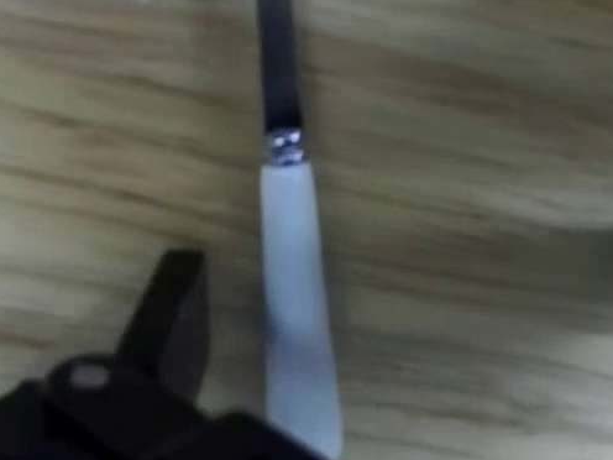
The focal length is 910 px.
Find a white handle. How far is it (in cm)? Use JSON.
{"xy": [302, 367], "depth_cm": 15.6}
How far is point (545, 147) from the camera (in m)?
0.155
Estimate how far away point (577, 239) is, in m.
0.162
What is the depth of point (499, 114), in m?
0.152
